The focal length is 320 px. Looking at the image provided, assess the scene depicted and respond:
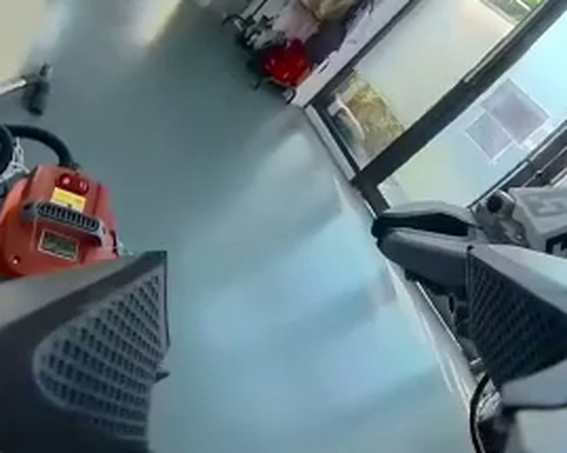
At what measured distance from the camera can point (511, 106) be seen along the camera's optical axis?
1.765m

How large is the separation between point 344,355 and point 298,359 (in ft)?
0.911

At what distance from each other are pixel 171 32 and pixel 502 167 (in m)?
2.562

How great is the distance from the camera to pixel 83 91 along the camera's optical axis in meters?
1.171

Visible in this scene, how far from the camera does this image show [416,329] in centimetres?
198.3

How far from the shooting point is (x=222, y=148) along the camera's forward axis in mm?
1707

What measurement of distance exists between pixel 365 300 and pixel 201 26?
251.5 cm

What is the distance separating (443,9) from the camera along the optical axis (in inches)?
78.02

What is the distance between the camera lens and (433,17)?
2.052m

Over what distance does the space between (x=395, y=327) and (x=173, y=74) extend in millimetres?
1970

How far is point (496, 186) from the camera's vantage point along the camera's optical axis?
189.3cm

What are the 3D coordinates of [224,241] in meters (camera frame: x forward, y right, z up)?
(1.386, -0.245, -0.066)

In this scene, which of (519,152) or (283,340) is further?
(519,152)

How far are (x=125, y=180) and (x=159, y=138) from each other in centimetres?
32.8

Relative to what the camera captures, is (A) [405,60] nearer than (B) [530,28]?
No

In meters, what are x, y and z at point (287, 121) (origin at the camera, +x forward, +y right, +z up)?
(2.481, 0.024, 0.838)

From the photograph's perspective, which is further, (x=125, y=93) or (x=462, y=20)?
(x=462, y=20)

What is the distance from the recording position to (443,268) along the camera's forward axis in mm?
245

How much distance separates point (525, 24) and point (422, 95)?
3.212ft

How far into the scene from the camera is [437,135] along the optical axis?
7.055 feet

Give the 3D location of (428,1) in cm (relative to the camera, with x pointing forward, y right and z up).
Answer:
(205.2, 125.6, 186.0)
